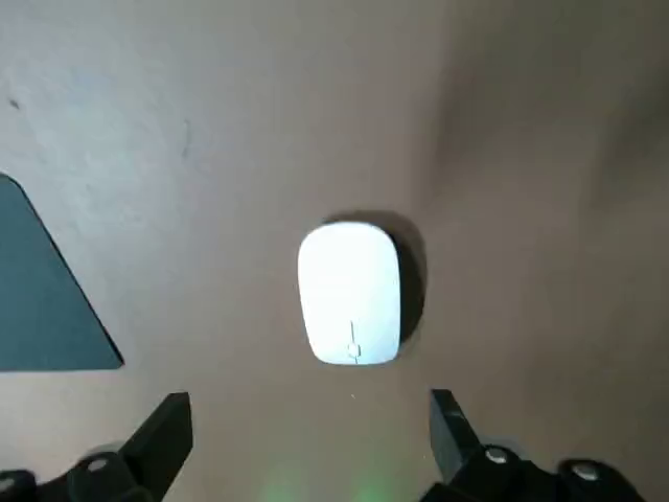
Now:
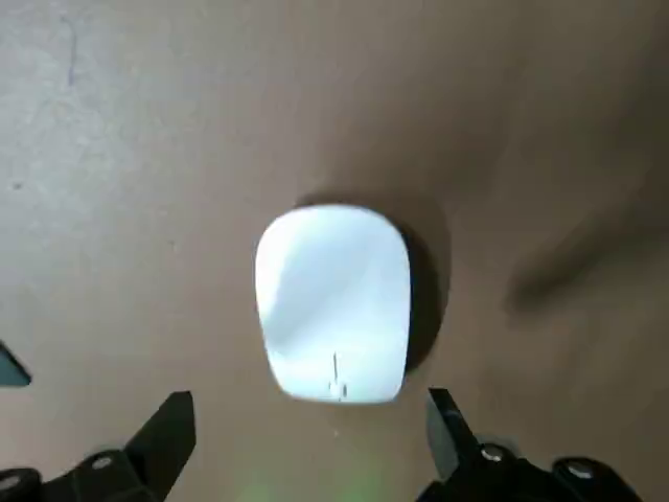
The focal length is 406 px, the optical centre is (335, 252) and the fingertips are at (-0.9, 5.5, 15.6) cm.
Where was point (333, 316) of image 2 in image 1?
[349, 297]
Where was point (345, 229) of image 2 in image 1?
[354, 239]
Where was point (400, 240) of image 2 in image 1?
[392, 245]
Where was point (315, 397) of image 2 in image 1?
[338, 361]
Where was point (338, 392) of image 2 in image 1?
[355, 352]
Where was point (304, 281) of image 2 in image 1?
[329, 274]
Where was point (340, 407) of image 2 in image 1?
[357, 368]
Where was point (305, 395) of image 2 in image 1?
[331, 359]
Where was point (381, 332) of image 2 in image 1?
[380, 307]
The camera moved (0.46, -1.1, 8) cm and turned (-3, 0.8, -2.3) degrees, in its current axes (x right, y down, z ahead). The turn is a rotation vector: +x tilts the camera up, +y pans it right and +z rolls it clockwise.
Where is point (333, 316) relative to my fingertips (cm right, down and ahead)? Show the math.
In image 1: (349, 297)
Lens distortion: small
Without the rotation = (349, 297) rotated by (3, -0.8, 2.3) degrees = (342, 276)
Shift in y = 276 - 316 = -40 px
Pixels from centre = 276 - 252 = 24 px
Depth = (focal length · move down - pixels from centre · move ahead) / shift = (406 · (-1.1) - 24 · 8) / (-40) = (-446.6 - 192) / (-40) = -638.6 / (-40) = 16.0 cm
Right of the camera = (x - centre x) · depth / focal length = (333 - 335) · 16.0 / 406 = -0.1 cm
Down from the camera = (y - centre y) · depth / focal length = (316 - 252) · 16.0 / 406 = 2.5 cm
Offset = (right, down, depth) - fingertips = (-0.1, 2.5, 16.0) - (-0.9, 5.5, 15.6) = (0.8, -3.0, 0.4) cm
Between the fingers? no
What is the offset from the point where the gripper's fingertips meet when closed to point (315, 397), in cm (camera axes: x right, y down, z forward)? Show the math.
In image 1: (338, 361)
Lens distortion: small
Without the rotation = (338, 361) rotated by (3, -0.8, 2.3) degrees = (328, 338)
Shift in y = 338 - 397 = -59 px
Pixels from centre = 338 - 252 = 86 px
Depth = (focal length · move down - pixels from centre · move ahead) / shift = (406 · (-1.1) - 86 · 8) / (-59) = (-446.6 - 688) / (-59) = -1134.6 / (-59) = 19.2 cm
Right of the camera = (x - centre x) · depth / focal length = (315 - 335) · 19.2 / 406 = -0.9 cm
Down from the camera = (y - centre y) · depth / focal length = (397 - 252) · 19.2 / 406 = 6.9 cm
Offset = (right, down, depth) - fingertips = (-0.9, 6.9, 19.2) - (-0.9, 5.5, 15.6) = (0.0, 1.4, 3.6) cm
Between the fingers? no
